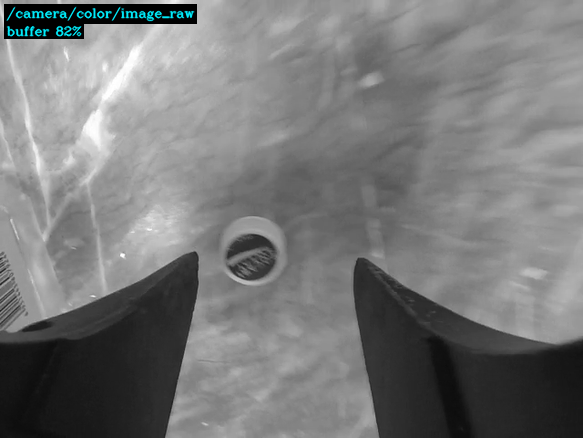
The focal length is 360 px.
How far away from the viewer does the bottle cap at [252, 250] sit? Approx. 6.4 inches
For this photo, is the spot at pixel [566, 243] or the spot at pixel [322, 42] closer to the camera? The spot at pixel [322, 42]
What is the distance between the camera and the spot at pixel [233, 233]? Approx. 6.6 inches
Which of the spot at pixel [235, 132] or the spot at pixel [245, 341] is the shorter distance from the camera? The spot at pixel [235, 132]
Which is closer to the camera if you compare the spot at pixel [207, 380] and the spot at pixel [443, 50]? The spot at pixel [443, 50]
